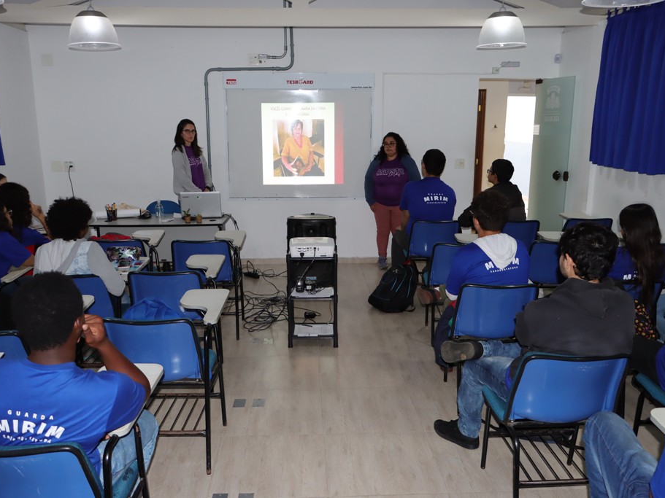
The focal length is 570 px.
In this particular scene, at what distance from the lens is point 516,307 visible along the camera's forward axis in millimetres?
3038

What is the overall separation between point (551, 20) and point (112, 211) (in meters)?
4.70

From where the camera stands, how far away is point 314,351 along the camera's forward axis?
4273mm

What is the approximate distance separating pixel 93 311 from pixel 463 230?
15.7 feet

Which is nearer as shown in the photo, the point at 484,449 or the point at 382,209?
the point at 484,449

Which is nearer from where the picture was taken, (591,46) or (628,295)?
(628,295)

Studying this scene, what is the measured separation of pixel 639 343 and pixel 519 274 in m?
0.67

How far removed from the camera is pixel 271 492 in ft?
8.73

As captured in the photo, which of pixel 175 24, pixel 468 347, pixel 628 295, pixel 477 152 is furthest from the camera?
pixel 477 152

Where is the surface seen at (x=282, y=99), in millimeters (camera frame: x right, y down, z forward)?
(-589, -1750, 6641)

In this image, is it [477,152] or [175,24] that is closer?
[175,24]

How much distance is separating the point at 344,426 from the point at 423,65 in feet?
15.6

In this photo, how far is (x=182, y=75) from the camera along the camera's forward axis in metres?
6.52

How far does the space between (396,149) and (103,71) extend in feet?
11.3

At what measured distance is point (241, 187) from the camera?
6852 millimetres

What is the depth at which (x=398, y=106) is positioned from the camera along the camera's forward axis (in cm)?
672

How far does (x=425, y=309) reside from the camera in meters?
5.05

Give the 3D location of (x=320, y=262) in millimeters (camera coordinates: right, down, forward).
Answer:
(-98, 103, 4456)

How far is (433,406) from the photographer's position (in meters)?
3.46

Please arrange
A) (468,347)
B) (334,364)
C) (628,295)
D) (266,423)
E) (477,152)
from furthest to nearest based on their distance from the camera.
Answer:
1. (477,152)
2. (334,364)
3. (266,423)
4. (468,347)
5. (628,295)

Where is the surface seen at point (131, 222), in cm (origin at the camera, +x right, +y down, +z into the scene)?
(-189, -25, 535)

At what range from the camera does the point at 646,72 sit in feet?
15.9

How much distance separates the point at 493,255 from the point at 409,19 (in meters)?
3.55
